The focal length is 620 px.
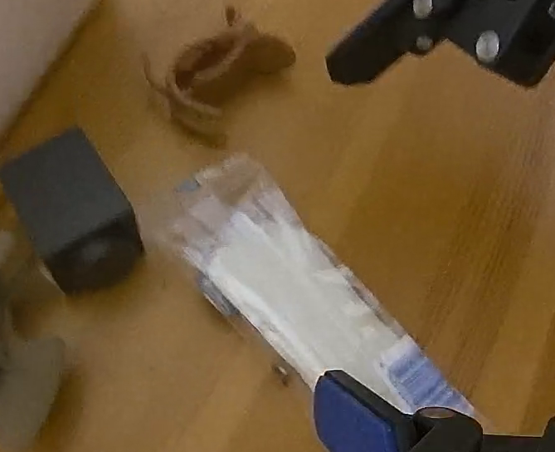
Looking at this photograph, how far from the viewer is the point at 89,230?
0.17 metres

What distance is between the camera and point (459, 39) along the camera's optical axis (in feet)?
0.48

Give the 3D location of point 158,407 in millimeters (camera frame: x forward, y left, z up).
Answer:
(184, 35, -56)

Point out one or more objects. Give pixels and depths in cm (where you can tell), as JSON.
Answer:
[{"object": "small black box", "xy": [75, 210], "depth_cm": 17.8}, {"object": "clear plastic packet", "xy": [281, 277]}]

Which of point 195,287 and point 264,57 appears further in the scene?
point 264,57

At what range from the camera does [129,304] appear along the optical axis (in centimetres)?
19.9

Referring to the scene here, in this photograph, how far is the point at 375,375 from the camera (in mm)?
176

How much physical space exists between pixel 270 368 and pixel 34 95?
0.14 meters

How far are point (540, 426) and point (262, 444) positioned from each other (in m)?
0.09

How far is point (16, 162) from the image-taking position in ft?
0.60

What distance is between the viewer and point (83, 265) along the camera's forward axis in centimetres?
18.1

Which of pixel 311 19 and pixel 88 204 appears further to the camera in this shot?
pixel 311 19

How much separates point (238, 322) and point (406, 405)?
0.06m

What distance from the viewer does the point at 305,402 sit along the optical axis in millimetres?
188

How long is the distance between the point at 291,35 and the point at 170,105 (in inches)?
2.58

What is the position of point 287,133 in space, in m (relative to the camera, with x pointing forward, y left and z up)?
(0.234, -0.004, 0.035)

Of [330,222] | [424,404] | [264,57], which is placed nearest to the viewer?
[424,404]

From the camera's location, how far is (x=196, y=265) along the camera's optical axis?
0.19 metres
